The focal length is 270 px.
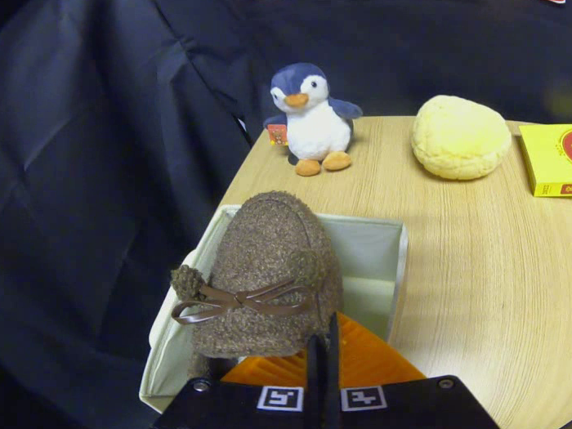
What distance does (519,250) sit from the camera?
0.280m

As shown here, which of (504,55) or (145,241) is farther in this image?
(145,241)

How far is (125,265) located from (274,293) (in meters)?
0.790

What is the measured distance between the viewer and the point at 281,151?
1.945 feet

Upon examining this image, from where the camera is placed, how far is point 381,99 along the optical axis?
612 millimetres

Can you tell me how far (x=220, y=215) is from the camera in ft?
0.937

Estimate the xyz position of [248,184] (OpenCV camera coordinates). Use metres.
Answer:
(-0.082, -0.074, 0.576)

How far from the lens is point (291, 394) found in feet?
0.215

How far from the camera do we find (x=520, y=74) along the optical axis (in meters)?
0.335

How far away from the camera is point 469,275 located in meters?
0.298

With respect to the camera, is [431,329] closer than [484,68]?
Yes

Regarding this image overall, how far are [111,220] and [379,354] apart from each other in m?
0.831

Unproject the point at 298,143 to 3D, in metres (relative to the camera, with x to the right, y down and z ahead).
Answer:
(0.021, -0.151, 0.481)

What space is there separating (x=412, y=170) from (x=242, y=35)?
2.154ft

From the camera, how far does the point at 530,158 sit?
0.309m

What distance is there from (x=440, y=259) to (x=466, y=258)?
0.127ft

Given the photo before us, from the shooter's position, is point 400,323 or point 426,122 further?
point 426,122

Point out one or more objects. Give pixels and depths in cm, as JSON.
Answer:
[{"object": "open storage box", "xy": [379, 262], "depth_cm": 26.7}, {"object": "penguin toy", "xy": [310, 119], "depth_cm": 44.6}, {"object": "wooden table", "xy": [530, 287], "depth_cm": 24.2}, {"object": "brown fuzzy shoe", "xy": [269, 270], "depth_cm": 13.6}, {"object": "bow", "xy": [240, 301], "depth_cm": 12.4}, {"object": "yellow bun", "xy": [458, 137], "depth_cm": 32.0}]
